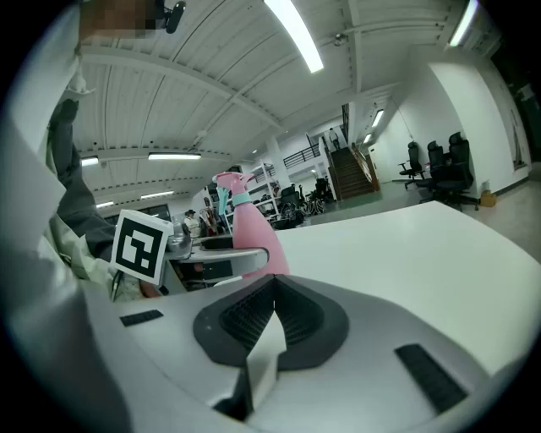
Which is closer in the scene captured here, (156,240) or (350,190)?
(156,240)

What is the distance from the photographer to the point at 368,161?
350.2 centimetres

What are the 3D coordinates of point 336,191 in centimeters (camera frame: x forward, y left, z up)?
(438.6, -229.1, 81.2)

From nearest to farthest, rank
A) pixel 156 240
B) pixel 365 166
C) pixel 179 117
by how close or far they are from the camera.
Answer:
1. pixel 156 240
2. pixel 179 117
3. pixel 365 166

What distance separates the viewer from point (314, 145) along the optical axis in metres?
5.404

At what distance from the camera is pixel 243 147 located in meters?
3.570

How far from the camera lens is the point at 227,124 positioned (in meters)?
2.411

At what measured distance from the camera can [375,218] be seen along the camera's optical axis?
0.418 metres

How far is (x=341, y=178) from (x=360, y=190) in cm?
93.0

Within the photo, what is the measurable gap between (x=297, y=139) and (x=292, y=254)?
636.1 cm

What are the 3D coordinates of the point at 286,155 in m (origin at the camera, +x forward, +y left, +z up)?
(5.667, -0.595, 2.737)

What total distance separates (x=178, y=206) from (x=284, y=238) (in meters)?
5.829

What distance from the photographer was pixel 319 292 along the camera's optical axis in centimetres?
6.1

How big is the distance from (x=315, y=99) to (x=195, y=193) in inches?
204.64

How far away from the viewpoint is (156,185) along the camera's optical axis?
11.282 feet

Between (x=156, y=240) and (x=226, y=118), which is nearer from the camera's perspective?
(x=156, y=240)

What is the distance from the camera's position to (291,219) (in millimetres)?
2563

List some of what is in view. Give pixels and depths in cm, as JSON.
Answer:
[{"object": "bottle", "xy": [254, 232], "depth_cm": 16.4}]
